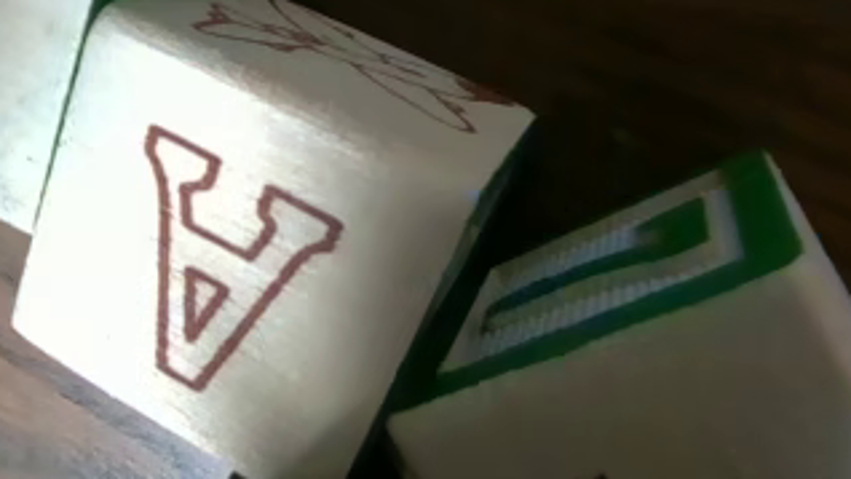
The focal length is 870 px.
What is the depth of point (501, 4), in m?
0.080
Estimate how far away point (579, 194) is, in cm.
8.1
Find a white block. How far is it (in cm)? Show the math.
Position in the image: (282, 156)
Endpoints: (65, 127), (423, 314)
Apparent span = sqrt((423 - 65)^2 + (314 - 127)^2) = 404 px
True span: about 2.9 cm
Distance = focal length * true span / apparent span = 870 * 2.9 / 404 = 6.2 cm
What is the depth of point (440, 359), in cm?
6.4
